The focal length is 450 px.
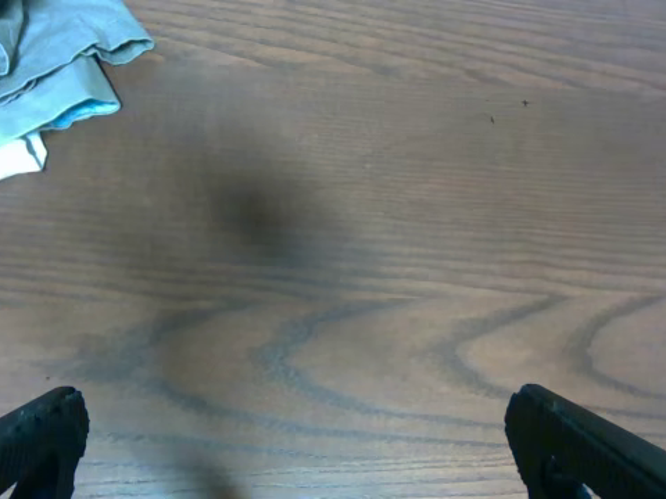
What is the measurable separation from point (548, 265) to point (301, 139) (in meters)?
0.199

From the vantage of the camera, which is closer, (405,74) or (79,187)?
(79,187)

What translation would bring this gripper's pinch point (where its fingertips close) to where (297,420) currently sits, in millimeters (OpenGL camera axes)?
(-13, -67, -168)

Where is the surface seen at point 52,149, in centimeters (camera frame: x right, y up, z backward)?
(-18.5, 6.6, -28.2)

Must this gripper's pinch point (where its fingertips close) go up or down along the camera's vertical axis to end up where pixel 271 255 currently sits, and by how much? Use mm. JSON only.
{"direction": "up", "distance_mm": 30}

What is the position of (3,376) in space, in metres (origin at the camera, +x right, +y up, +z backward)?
(-0.183, -0.071, -0.235)

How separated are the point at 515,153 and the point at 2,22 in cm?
36.8

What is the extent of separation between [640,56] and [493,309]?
29.8 cm

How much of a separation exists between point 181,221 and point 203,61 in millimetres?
128

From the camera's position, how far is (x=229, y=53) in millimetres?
335

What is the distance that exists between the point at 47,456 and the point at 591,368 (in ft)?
1.080

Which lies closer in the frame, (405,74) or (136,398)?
(136,398)

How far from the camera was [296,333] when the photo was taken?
10.97 inches

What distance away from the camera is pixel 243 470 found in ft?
0.813

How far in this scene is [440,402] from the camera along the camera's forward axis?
28.5 centimetres

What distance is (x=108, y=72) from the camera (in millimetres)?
308

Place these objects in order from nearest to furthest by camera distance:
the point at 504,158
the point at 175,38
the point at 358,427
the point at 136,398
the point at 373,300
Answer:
the point at 136,398, the point at 358,427, the point at 373,300, the point at 175,38, the point at 504,158

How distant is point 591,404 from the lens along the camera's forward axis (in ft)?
1.004

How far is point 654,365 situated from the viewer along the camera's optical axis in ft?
1.067

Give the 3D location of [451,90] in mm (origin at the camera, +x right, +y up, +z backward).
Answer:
(94, 127, -368)

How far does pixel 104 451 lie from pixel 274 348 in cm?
10.8

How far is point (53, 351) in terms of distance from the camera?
24.5 cm

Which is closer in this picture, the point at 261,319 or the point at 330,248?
the point at 261,319

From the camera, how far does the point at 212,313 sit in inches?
10.68

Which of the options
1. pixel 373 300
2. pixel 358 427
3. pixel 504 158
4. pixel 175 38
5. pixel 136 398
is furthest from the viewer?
pixel 504 158

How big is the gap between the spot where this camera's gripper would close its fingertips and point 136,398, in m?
0.191

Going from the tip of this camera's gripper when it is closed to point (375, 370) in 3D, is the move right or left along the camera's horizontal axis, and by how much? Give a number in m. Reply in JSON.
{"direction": "right", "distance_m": 0.034}
